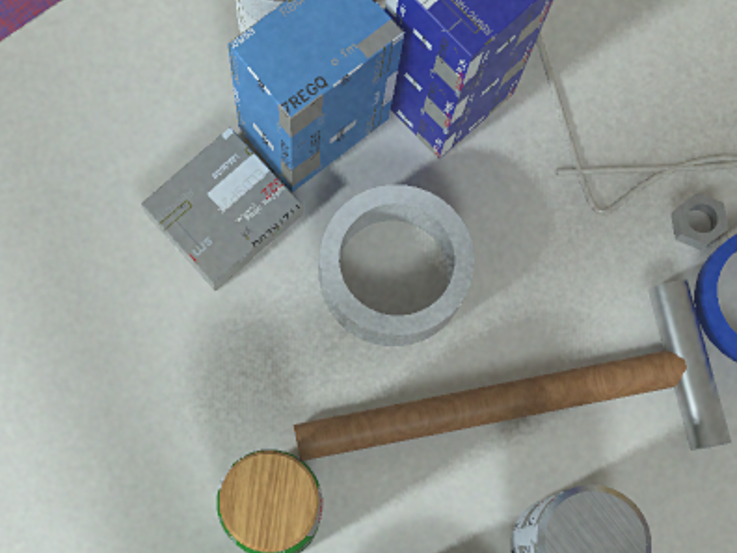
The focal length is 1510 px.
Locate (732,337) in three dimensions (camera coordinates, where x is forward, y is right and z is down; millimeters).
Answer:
(1026, 238, 40)

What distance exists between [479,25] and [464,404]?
0.27 m

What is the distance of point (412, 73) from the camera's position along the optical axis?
97.3cm

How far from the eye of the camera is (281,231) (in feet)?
3.44

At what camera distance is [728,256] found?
1.04 meters

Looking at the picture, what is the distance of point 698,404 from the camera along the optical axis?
1014 mm

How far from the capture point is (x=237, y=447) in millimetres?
1020

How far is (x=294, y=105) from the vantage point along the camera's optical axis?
894 millimetres

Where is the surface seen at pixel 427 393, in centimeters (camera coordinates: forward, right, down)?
(103.4, 3.9, 7.9)

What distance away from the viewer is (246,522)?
865 mm

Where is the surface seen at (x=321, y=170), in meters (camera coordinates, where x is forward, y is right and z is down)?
(1.061, -0.033, -0.075)

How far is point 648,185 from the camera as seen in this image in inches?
42.01

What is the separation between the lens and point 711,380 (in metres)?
1.02
